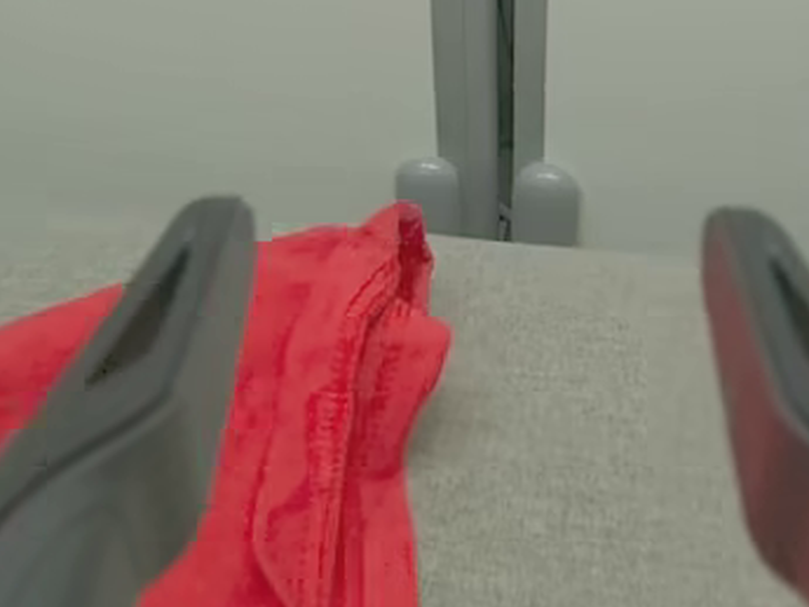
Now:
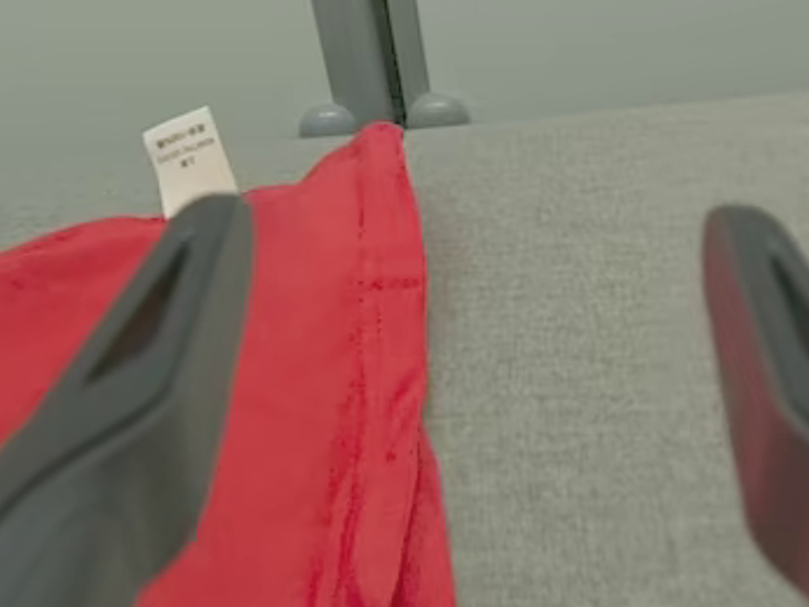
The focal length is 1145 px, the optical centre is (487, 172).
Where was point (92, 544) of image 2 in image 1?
on the gripper
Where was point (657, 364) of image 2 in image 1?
out of view
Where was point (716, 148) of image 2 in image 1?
out of view
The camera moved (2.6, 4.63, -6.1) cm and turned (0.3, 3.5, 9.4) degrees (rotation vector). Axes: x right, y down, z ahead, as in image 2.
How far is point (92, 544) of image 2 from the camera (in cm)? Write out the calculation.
Same point in image 1: it moves with the camera, so can't triangulate
Depth ≈ 7.2 cm
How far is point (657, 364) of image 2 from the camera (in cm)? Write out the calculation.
Same point in image 1: out of view, so can't triangulate
Depth ≈ 27.7 cm
